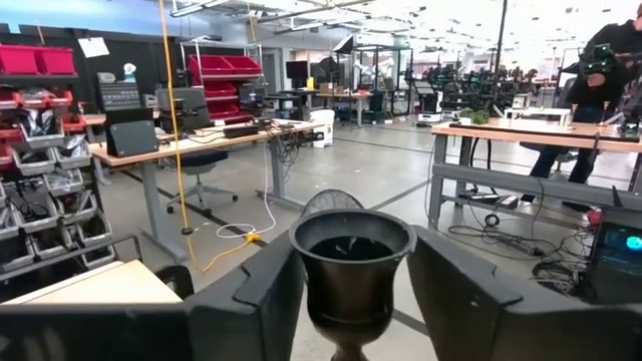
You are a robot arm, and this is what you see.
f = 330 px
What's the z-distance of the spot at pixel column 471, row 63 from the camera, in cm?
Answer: ~534.6 cm
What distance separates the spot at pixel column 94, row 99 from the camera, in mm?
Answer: ~4060 mm
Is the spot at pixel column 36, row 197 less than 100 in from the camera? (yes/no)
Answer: Yes
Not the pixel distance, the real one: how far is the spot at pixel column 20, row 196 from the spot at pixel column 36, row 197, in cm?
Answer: ~6.2 cm
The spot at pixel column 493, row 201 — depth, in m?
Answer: ~2.571 m
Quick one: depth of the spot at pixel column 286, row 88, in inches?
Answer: ~222.7 in
